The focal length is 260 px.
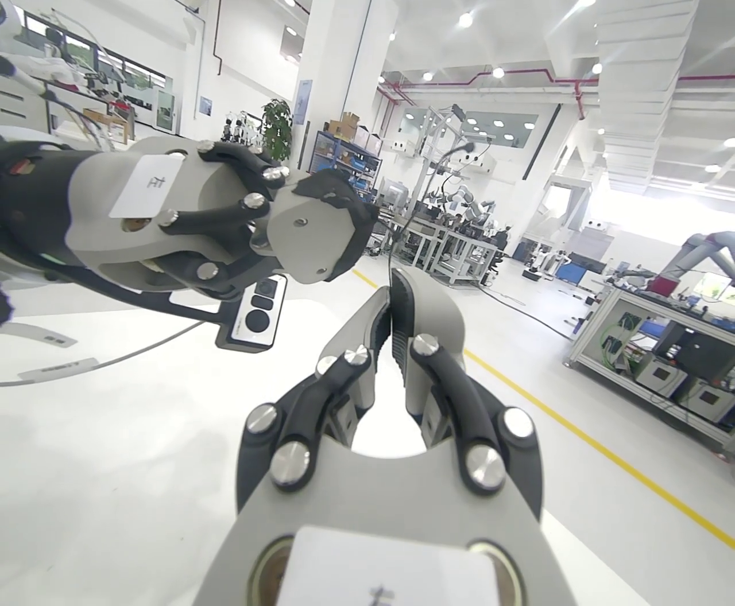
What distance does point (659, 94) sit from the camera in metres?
3.767

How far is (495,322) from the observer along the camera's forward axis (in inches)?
126.01

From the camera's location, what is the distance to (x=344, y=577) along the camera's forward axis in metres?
0.043

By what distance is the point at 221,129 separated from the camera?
18.141ft

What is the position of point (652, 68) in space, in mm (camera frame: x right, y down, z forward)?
(3591, -2945, 3473)

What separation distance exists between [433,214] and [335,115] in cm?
254.5

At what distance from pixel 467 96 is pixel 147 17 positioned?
648.6 centimetres

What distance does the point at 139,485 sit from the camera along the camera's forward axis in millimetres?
241

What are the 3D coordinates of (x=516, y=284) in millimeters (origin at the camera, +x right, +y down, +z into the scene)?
(2745, 30, 5511)

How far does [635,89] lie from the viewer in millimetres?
3892

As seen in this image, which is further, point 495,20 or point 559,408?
point 495,20

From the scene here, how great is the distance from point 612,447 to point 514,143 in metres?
6.600

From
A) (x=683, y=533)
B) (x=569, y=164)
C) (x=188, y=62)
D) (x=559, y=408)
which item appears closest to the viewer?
(x=683, y=533)

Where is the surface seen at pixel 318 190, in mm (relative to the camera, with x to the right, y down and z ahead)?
(-29, -38, 105)

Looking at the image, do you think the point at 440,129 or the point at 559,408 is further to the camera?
the point at 440,129

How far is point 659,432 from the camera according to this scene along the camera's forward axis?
2.097 m

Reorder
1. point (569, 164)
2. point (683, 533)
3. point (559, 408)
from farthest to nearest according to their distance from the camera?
point (569, 164) → point (559, 408) → point (683, 533)

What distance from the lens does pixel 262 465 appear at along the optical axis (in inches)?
2.37

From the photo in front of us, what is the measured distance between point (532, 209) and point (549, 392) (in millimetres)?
5288

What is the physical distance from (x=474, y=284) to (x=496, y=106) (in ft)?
15.289

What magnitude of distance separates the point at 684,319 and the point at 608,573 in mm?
3114

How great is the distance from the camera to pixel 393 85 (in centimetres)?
617.9
